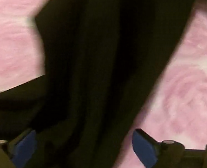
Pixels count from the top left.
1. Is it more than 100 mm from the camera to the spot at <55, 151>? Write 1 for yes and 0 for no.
1
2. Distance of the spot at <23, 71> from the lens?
The camera sees the spot at <23, 71> at a depth of 244 mm.
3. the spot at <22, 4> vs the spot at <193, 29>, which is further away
For the spot at <22, 4> versus the spot at <193, 29>, the deeper object is the spot at <22, 4>.
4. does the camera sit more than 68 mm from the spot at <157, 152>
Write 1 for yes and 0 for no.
1
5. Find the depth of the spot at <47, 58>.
Along the camera's viewing axis, the spot at <47, 58> is 211 mm out.
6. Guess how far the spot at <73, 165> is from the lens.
The spot at <73, 165> has a depth from the camera of 181 mm.
